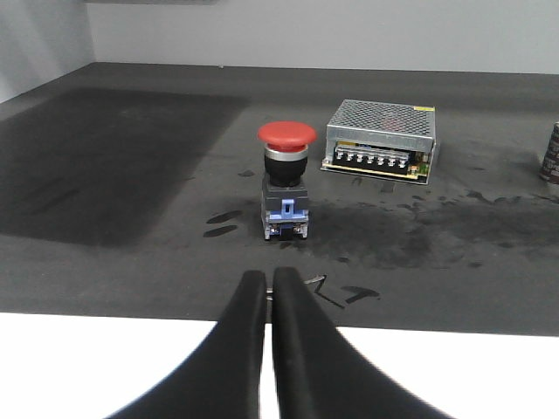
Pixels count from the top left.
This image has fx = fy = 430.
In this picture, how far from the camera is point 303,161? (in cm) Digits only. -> 28.6
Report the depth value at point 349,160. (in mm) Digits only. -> 405
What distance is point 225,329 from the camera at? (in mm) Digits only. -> 86
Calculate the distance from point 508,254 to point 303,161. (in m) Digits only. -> 0.152
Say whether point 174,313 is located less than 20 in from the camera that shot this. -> Yes
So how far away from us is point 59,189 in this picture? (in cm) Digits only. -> 36.7
